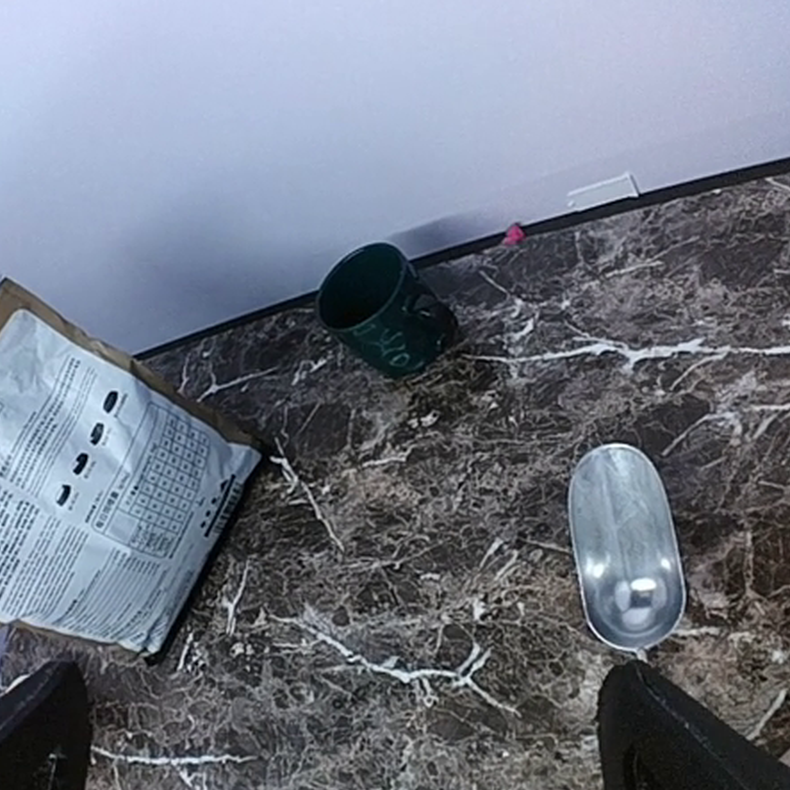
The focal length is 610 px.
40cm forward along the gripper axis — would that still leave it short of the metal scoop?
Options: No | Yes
No
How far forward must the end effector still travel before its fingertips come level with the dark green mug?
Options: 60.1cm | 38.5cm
38.5cm
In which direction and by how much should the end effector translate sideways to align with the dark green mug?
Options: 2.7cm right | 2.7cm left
2.7cm right
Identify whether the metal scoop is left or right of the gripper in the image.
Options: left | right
right
